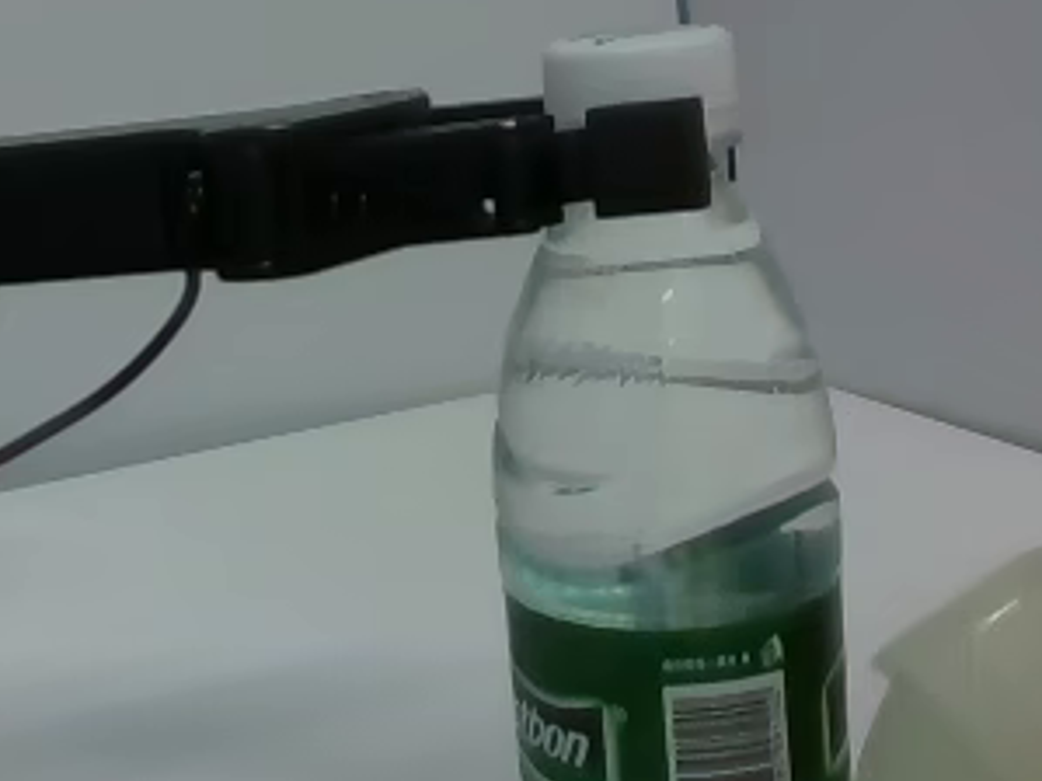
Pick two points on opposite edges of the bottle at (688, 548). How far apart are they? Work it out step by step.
Actual size: about 5.8 cm
Edges: (503, 559), (837, 540)
Size in pixels = sqrt((837 - 503)^2 + (559 - 540)^2) = 335 px
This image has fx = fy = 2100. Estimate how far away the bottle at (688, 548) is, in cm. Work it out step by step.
Distance = focal length * actual size / size in pixels = 2100 * 5.8 / 335 = 36.4 cm
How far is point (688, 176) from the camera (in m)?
0.35
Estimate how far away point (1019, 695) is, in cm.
42.7
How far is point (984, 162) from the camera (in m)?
0.71
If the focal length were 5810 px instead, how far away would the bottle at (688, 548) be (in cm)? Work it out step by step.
Distance = focal length * actual size / size in pixels = 5810 * 5.8 / 335 = 100.6 cm
